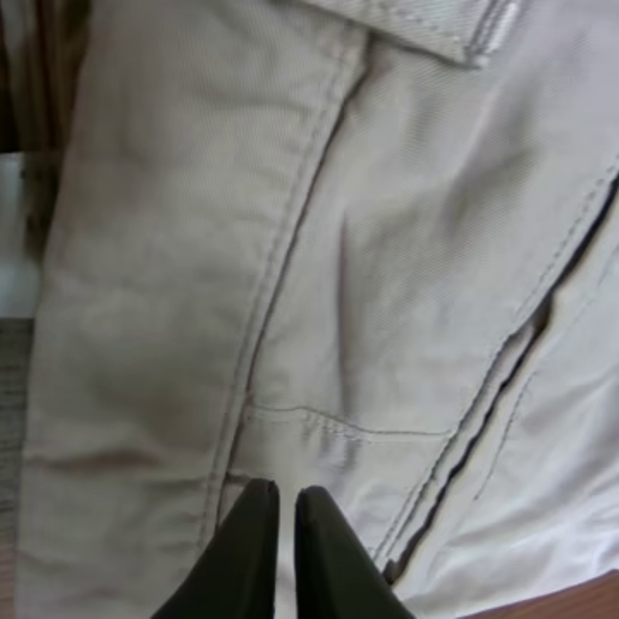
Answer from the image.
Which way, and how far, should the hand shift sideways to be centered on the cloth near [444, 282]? right: 1.2 in
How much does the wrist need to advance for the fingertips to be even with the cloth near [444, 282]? 1.0 in
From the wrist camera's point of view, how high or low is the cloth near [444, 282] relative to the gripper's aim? up: 1.2 in
